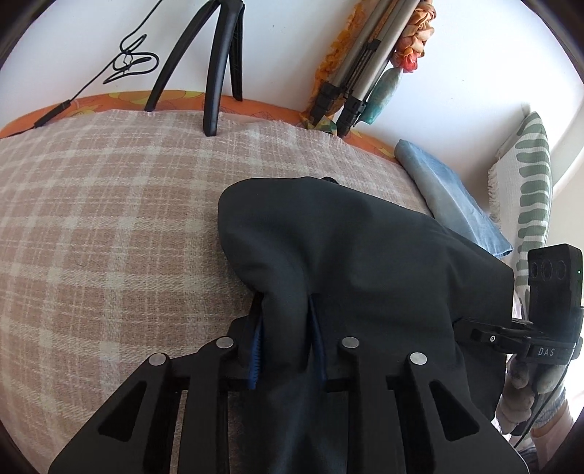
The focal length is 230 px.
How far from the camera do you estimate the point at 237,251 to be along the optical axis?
0.107 meters

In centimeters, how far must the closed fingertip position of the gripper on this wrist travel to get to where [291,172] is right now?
11.7

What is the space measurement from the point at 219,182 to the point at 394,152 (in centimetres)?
33.5

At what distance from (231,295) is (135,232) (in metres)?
0.069

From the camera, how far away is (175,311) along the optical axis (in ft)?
0.321

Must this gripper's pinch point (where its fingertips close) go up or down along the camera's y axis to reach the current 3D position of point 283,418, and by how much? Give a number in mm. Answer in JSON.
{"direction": "down", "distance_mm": 45}

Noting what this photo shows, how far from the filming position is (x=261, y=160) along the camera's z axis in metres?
0.191

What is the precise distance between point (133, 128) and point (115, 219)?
113 mm

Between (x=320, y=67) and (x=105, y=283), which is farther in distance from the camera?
(x=320, y=67)

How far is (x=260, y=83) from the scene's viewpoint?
0.259 m

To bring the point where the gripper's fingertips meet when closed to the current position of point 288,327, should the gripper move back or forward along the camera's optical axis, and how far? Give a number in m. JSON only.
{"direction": "back", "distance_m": 0.035}

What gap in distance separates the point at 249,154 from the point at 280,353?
16.3 centimetres

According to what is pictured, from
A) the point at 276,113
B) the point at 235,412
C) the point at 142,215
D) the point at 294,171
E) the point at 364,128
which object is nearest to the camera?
the point at 235,412

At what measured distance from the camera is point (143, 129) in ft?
0.523

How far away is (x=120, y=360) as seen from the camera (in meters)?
0.072

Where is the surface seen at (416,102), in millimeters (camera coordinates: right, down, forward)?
(236, -254, 301)

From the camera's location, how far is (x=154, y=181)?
0.444ft

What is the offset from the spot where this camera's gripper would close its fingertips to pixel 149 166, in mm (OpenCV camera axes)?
(-105, -91, 10)

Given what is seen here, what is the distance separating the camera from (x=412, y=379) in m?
0.054

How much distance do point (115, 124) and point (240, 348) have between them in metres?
0.232

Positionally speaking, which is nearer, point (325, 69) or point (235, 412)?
point (235, 412)

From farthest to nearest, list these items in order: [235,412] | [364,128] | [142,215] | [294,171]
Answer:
[364,128]
[294,171]
[142,215]
[235,412]

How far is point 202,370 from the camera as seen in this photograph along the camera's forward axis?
62 millimetres

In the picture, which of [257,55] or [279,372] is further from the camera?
[257,55]

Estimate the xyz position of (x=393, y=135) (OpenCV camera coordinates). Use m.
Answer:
(0.204, -0.204, 0.365)

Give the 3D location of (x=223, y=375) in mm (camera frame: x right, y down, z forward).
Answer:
(-22, 45, 64)

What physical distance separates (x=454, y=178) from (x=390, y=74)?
27.2 centimetres
